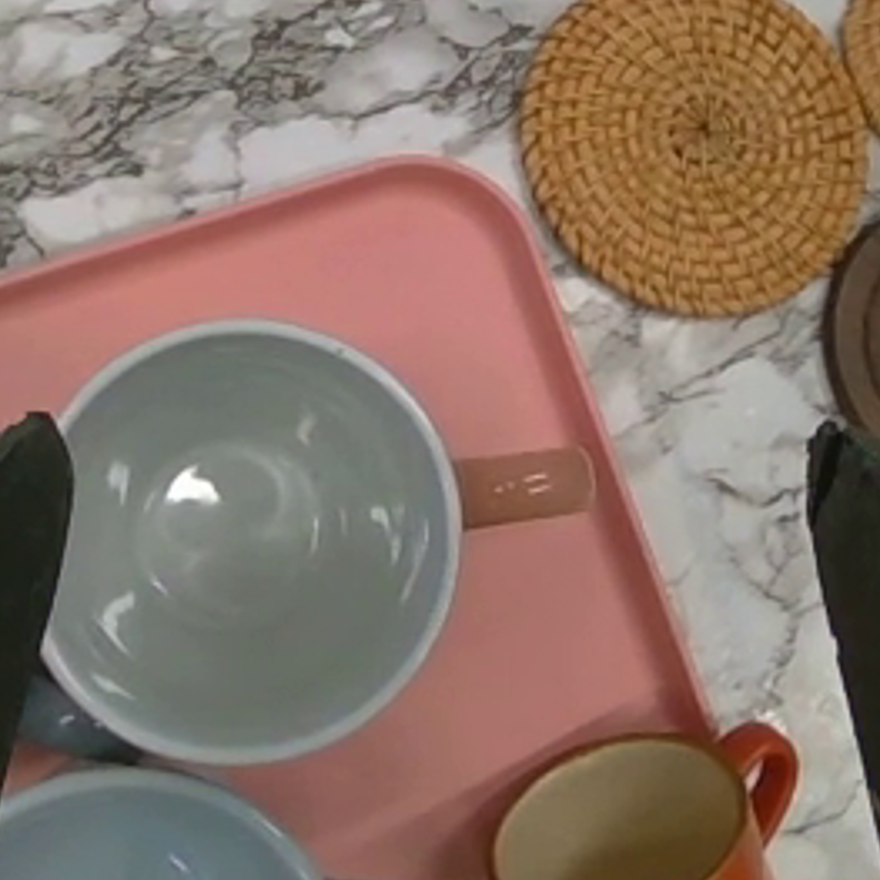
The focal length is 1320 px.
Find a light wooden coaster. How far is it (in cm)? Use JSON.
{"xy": [694, 135], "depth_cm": 38.5}
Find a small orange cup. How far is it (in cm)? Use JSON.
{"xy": [627, 861], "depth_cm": 31.5}
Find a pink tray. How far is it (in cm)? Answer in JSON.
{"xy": [403, 259], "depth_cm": 36.2}
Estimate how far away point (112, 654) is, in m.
0.247
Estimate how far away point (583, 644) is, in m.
0.353
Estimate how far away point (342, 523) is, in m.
0.285
